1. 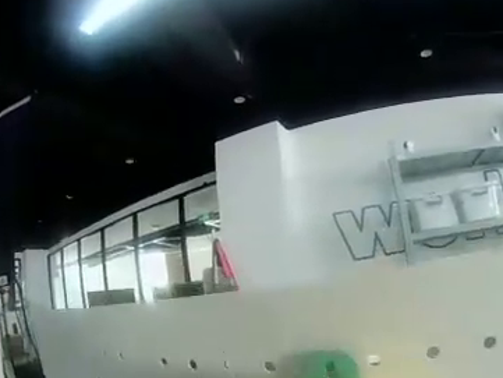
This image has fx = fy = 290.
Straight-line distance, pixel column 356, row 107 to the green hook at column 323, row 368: 3.1 m.
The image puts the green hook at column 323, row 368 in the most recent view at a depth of 0.1 m.
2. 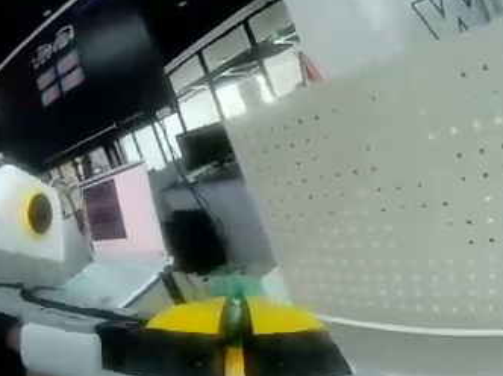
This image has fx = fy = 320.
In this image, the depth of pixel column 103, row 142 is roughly 0.6 m.
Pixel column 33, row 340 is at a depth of 0.1 m.
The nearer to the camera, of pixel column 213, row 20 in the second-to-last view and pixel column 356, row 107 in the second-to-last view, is pixel column 213, row 20 in the second-to-last view.
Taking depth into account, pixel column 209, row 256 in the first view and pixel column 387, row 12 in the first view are 3.4 m apart.
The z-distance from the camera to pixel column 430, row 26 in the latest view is 2.1 m.
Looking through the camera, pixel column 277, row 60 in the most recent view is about 3.9 m away.
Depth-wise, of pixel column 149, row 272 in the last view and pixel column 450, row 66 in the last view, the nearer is pixel column 450, row 66 in the last view.
